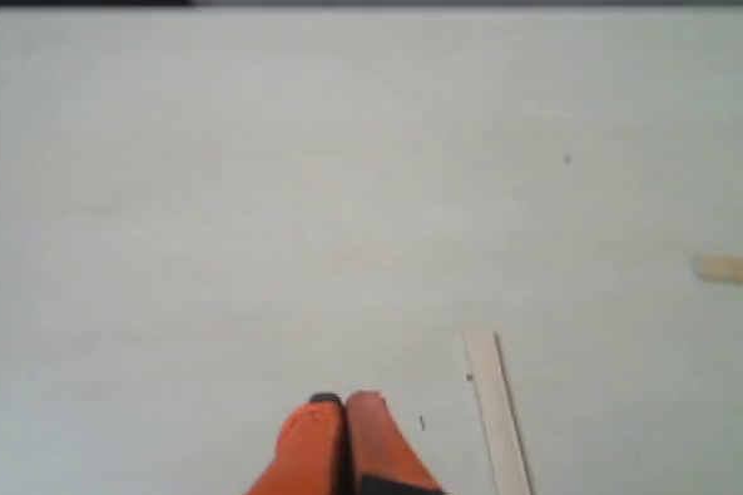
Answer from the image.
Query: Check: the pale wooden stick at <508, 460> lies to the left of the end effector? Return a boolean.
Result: false
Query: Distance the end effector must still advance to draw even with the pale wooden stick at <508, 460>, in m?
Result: The pale wooden stick at <508, 460> lies ahead of the gripper tips, along the gripper axis, by 0.195 metres.
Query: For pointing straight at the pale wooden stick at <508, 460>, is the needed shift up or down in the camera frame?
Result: Pointing the TCP at the pale wooden stick at <508, 460> means moving it in the image down.
